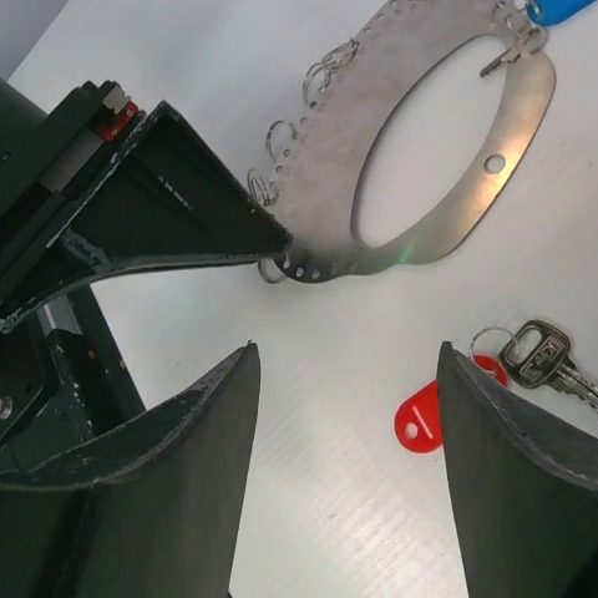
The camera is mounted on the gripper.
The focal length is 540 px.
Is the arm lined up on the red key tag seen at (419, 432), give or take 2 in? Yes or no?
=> No.
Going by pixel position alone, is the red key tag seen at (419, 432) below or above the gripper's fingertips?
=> Below.
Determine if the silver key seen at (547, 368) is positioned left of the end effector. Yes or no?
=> No.
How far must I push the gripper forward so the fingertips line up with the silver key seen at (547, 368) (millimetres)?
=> 20 mm.
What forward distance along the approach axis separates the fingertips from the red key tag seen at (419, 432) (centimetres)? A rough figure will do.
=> 1 cm.
